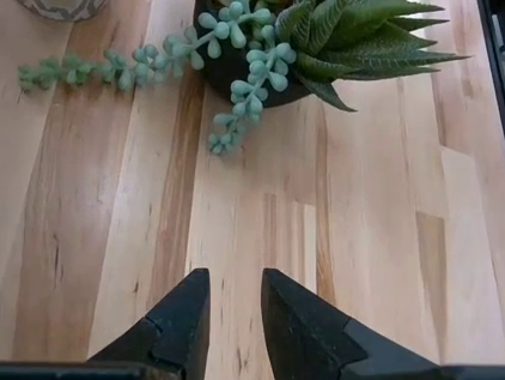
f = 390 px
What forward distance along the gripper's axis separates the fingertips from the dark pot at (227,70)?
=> 139 mm or so.
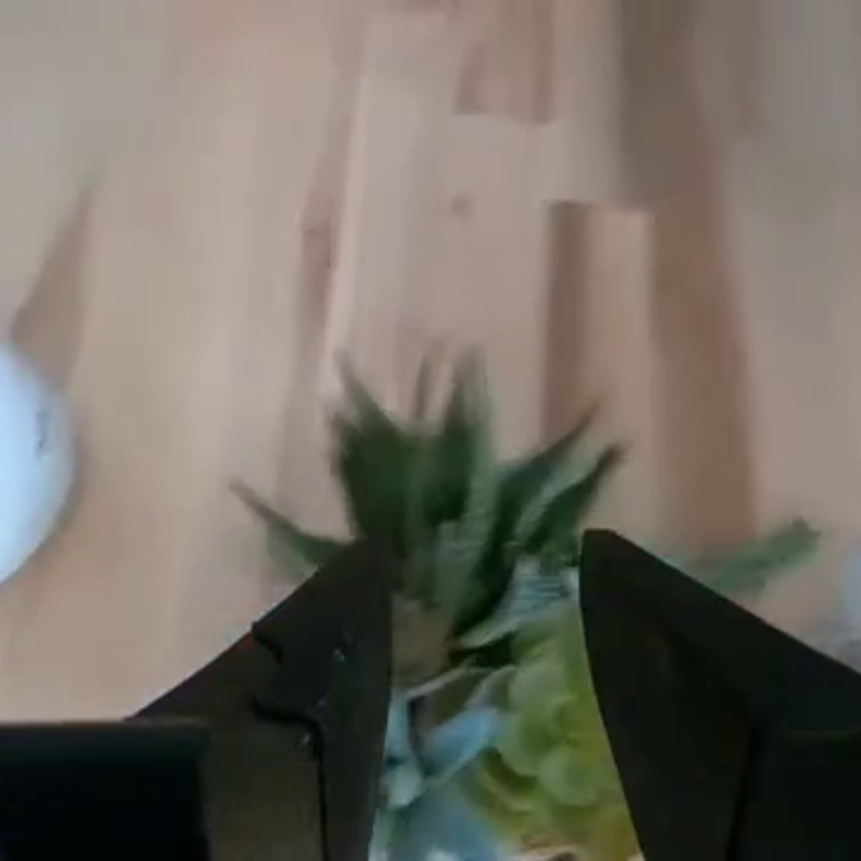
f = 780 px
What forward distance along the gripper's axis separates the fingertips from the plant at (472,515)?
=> 67 mm or so.
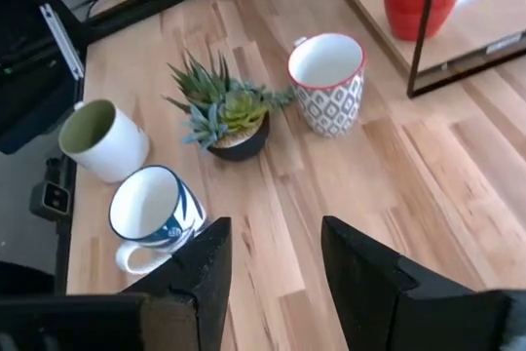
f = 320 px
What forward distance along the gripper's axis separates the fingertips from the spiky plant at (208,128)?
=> 275 mm or so.
